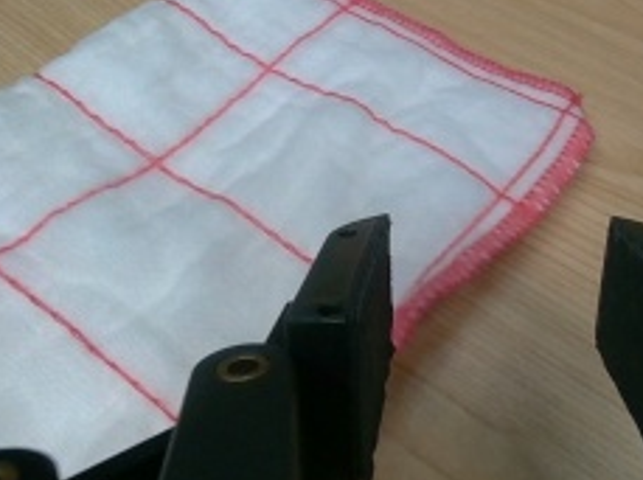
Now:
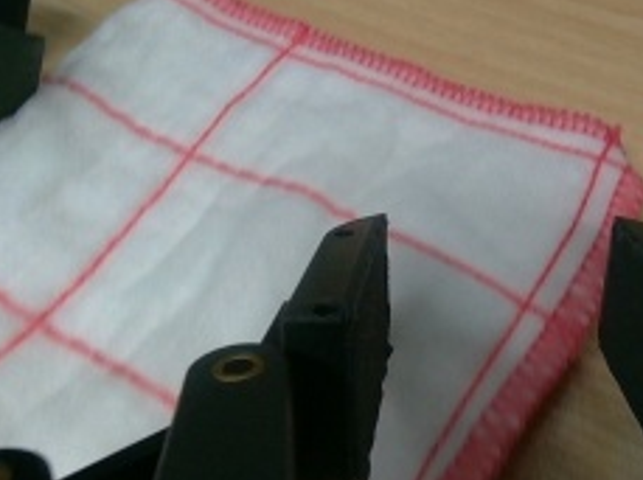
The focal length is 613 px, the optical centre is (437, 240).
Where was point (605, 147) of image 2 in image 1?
[569, 105]
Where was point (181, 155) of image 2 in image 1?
[262, 67]
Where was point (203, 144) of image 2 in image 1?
[280, 62]
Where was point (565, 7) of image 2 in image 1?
[557, 10]
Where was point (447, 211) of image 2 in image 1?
[454, 130]
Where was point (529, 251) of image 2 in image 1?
[507, 163]
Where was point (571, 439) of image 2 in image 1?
[519, 288]
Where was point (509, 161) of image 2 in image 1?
[501, 105]
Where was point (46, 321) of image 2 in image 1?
[162, 160]
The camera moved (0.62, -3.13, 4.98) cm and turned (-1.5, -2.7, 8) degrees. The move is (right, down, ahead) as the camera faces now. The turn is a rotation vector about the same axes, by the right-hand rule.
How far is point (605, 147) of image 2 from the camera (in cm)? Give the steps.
Same point in image 1: (569, 105)
Lens distortion: small
Without the rotation = (569, 105) rotated by (1.5, 2.7, -8) degrees = (579, 67)
Disparity in y = 67 - 147 = -80 px
Pixels from centre = 67 - 240 = -173 px
Depth = (focal length × move down - pixels from centre × move ahead) / disparity = (613 × (-3.13) - (-173) × 4.98) / (-80) = (-1918.69 - (-861.54)) / (-80) = -1057.15 / (-80) = 13.2 cm
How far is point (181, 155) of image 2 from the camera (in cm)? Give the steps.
Same point in image 1: (262, 67)
Lens distortion: small
Without the rotation = (262, 67) rotated by (1.5, 2.7, -8) degrees = (268, 76)
Disparity in x = 268 - 181 = 87 px
Pixels from centre = 268 - 437 = -169 px
Depth = (focal length × move right - pixels from centre × move ahead) / disparity = (613 × 0.62 - (-169) × 4.98) / 87 = (380.06 - (-841.62)) / 87 = 1221.68 / 87 = 14.0 cm
